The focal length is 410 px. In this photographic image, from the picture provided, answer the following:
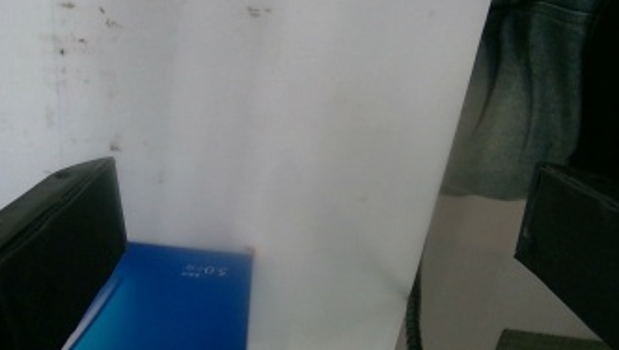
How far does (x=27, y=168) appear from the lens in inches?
11.56

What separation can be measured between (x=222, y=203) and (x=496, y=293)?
1165 mm

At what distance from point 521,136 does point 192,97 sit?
34.2 centimetres

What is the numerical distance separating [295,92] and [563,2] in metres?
0.284

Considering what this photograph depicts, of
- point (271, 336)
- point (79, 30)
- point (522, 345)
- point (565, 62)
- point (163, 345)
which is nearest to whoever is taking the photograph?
point (163, 345)

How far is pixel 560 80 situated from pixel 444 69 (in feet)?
0.627

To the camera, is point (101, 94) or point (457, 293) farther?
point (457, 293)

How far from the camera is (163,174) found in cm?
30.6

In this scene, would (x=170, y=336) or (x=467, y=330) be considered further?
(x=467, y=330)

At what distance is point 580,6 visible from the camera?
0.379 meters

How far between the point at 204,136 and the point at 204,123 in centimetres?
1.0

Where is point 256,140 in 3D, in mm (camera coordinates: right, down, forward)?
(-41, -26, 304)

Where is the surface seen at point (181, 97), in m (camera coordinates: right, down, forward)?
(-0.093, -0.056, 0.286)

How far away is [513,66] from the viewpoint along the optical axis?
0.438m

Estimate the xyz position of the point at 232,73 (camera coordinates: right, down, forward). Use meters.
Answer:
(-0.056, -0.073, 0.283)

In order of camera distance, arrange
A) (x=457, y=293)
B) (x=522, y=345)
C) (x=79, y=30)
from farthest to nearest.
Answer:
(x=522, y=345)
(x=457, y=293)
(x=79, y=30)

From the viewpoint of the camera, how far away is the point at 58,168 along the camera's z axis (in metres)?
0.297

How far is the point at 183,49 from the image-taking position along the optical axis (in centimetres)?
27.4

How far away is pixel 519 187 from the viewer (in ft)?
1.550

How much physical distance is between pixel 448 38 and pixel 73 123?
0.279 metres

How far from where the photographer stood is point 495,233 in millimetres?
1169

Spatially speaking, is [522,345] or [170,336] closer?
[170,336]

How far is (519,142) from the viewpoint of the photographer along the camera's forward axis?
44.0cm
